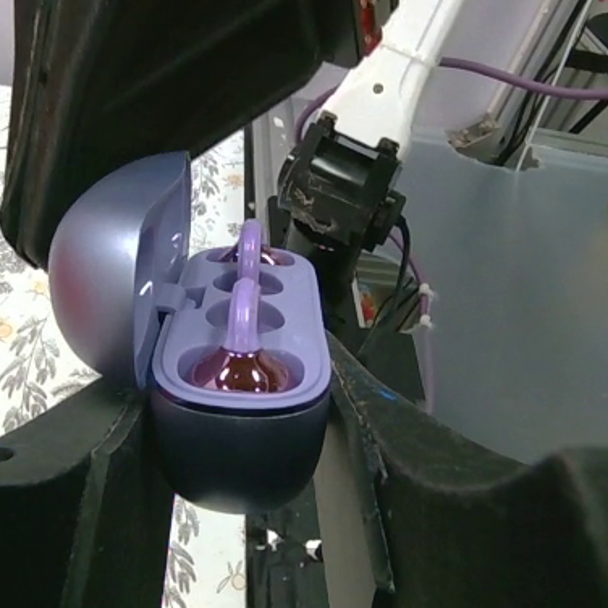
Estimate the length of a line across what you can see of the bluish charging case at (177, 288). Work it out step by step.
Actual span ≈ 5.4 cm
Edges: (99, 181), (312, 472)
Span in pixels = √((312 − 99)² + (472 − 181)²) = 361 px
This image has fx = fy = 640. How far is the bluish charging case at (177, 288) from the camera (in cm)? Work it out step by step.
Distance from the camera = focal length × actual span / span in pixels = 640 × 5.4 / 361 = 9.6 cm
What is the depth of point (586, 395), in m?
0.52
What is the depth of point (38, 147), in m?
0.12
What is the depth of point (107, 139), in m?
0.13
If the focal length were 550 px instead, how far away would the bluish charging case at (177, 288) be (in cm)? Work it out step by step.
Distance from the camera = focal length × actual span / span in pixels = 550 × 5.4 / 361 = 8.2 cm
